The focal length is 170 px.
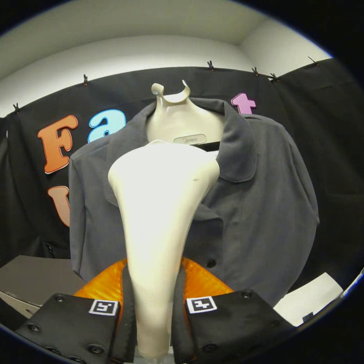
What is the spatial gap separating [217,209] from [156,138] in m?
0.15

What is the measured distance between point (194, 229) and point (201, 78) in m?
1.01

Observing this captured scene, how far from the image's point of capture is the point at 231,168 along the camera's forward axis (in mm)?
230

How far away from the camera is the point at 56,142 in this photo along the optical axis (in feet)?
2.39

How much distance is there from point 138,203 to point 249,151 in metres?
0.20

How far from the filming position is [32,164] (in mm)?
726

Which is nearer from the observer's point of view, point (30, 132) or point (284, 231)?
point (284, 231)

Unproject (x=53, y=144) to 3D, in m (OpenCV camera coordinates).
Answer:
(-0.723, -0.265, 0.725)

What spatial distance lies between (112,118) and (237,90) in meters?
0.80

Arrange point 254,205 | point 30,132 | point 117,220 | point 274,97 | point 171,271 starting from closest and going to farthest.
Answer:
point 171,271 < point 117,220 < point 254,205 < point 30,132 < point 274,97

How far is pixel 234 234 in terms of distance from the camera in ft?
0.79

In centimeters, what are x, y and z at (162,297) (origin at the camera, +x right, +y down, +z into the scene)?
(-0.9, 9.0, 8.7)

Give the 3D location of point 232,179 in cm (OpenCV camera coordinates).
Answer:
(7.4, -0.4, 23.5)

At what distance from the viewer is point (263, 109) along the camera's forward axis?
915mm

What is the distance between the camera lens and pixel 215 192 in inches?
9.07

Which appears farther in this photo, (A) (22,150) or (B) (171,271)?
(A) (22,150)

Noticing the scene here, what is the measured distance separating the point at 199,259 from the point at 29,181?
1124mm

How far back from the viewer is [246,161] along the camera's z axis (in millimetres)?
236

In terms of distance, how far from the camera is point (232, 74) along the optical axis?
2.836 ft

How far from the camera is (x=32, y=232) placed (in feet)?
2.41

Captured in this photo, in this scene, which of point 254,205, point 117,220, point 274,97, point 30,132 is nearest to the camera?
point 117,220

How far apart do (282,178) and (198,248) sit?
195 mm

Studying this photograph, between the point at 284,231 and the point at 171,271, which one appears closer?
the point at 171,271
